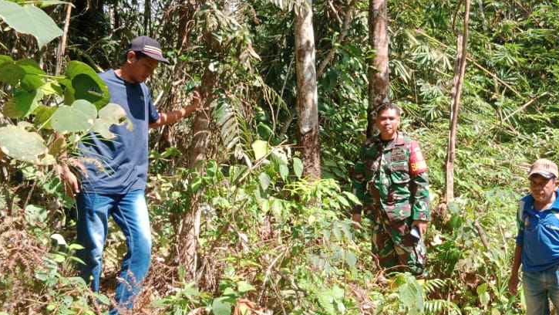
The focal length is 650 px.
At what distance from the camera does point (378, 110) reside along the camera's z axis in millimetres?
4708

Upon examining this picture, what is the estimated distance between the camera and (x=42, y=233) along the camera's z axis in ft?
11.7

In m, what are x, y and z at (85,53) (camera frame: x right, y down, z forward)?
(-1.45, -0.78, 4.98)

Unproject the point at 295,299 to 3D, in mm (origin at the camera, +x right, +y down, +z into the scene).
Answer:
(92, 753, 3518)

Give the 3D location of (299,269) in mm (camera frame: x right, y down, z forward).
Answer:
(113, 602, 3561)

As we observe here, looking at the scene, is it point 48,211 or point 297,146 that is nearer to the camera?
point 48,211

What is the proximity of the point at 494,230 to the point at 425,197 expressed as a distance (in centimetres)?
60

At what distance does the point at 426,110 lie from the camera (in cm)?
639

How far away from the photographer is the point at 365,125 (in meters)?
5.87

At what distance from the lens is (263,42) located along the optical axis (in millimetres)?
5937

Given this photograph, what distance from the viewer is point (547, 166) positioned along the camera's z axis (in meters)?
3.41

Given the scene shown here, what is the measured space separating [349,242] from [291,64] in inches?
93.0

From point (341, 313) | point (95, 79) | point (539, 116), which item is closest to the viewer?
point (95, 79)

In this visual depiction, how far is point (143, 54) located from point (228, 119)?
0.71m

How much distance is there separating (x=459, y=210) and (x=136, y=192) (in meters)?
2.25

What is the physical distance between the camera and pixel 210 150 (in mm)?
4161

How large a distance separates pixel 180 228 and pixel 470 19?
17.1ft

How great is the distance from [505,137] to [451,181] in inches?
91.4

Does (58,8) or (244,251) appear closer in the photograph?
(244,251)

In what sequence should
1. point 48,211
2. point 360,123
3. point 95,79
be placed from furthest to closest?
point 360,123 > point 48,211 > point 95,79

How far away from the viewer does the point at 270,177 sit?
3.99 metres

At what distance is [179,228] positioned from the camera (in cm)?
406

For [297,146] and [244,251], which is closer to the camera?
[244,251]
